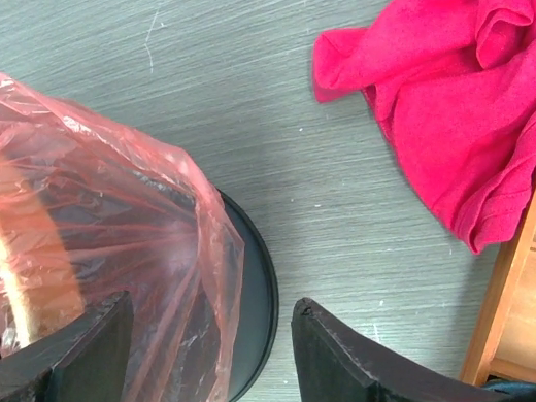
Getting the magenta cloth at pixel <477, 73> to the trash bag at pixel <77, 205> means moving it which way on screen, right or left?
left
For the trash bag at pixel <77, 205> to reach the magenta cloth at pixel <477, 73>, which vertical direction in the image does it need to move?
up
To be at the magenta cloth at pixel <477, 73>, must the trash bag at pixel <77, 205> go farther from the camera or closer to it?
farther
